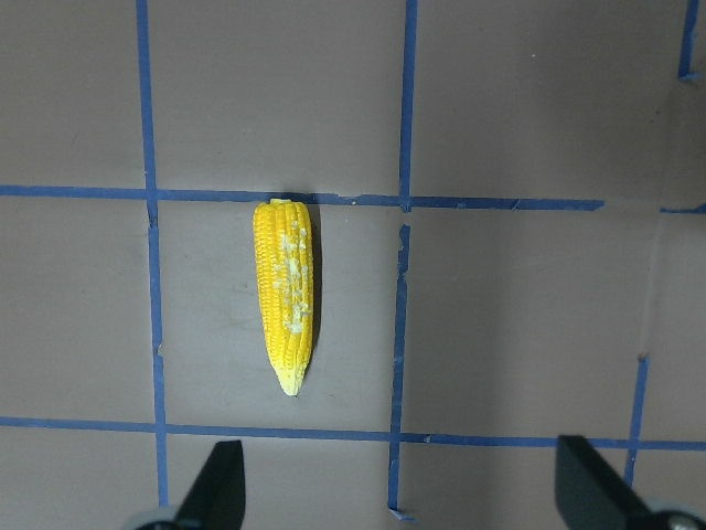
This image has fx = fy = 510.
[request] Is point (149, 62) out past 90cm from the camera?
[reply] No
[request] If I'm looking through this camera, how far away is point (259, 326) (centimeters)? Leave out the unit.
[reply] 50.7
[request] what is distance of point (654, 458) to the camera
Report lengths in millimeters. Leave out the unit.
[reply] 520
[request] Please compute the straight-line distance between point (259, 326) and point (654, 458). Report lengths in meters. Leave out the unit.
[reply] 0.423
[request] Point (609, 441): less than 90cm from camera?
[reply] Yes
